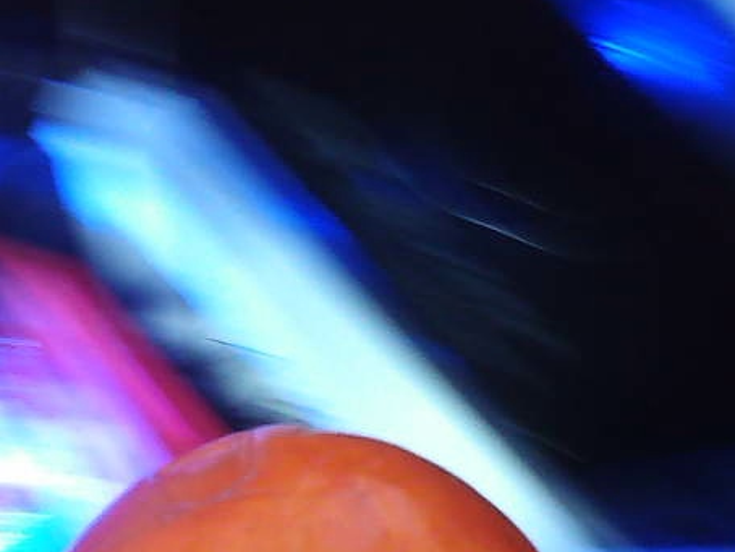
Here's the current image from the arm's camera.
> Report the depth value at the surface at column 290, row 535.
Looks like 7.9 cm.
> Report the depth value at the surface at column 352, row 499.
Looks like 8.4 cm.
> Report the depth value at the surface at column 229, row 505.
Looks like 8.3 cm.
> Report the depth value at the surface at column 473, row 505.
Looks like 9.1 cm.
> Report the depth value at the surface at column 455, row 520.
Looks like 8.7 cm.
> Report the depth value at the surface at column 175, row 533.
Looks like 8.1 cm.
